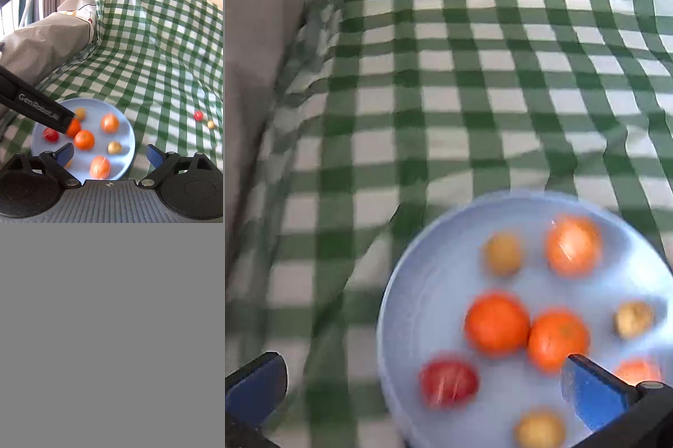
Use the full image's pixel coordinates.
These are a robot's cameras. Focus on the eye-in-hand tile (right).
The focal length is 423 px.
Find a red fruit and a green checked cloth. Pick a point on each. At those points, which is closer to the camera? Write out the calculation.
Red fruit: pixel (447, 382), depth ~ 21.7 cm
Green checked cloth: pixel (552, 47), depth ~ 40.4 cm
Compare the depths: 21.7 < 40.4
Answer: red fruit
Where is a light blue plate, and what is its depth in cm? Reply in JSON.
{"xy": [428, 308], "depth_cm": 25.3}
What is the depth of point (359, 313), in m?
0.255
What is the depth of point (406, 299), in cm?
24.8
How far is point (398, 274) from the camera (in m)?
0.248
